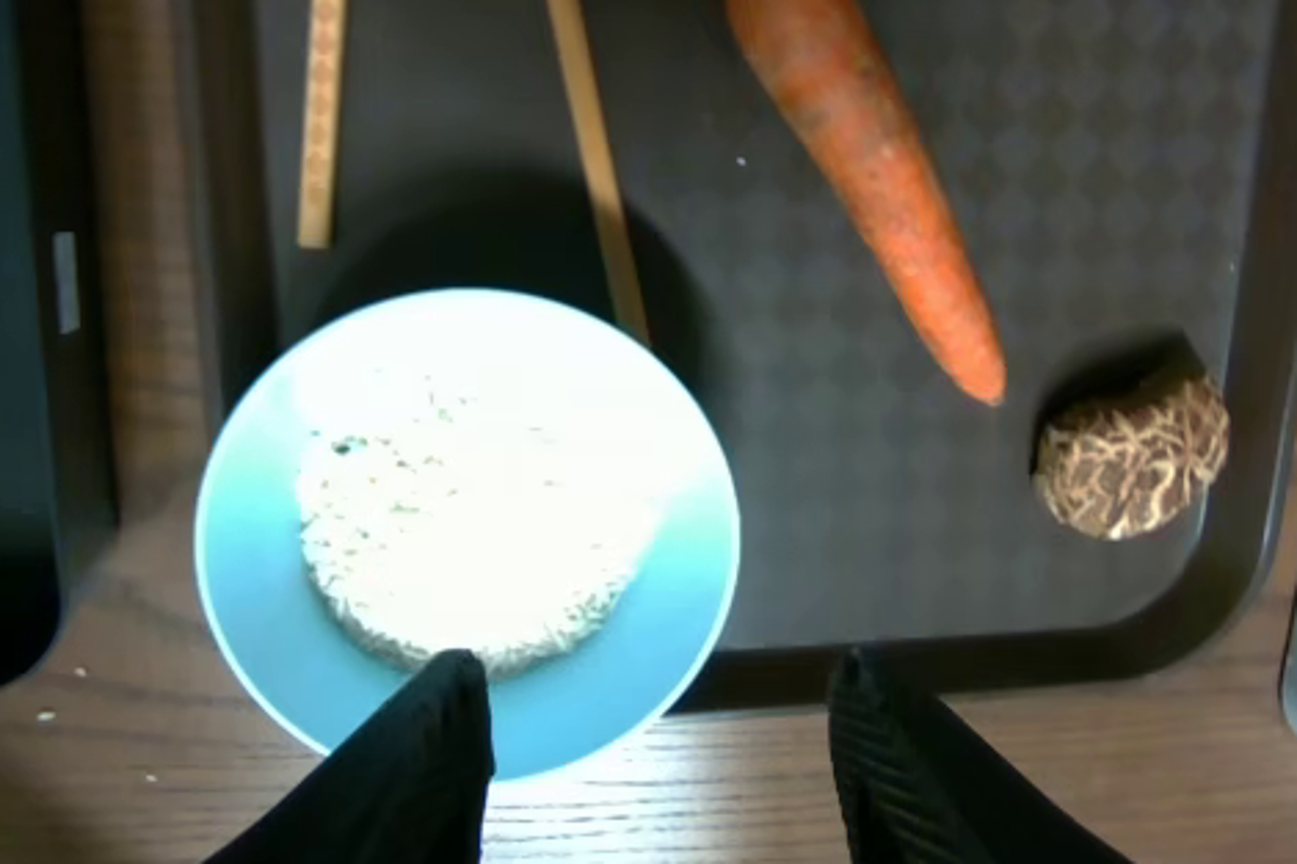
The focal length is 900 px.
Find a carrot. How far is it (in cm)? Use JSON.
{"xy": [798, 20], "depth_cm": 20.6}
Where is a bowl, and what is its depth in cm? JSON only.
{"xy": [478, 335], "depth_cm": 22.3}
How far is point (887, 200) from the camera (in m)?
0.22
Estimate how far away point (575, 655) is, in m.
0.24
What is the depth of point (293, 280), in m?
0.23
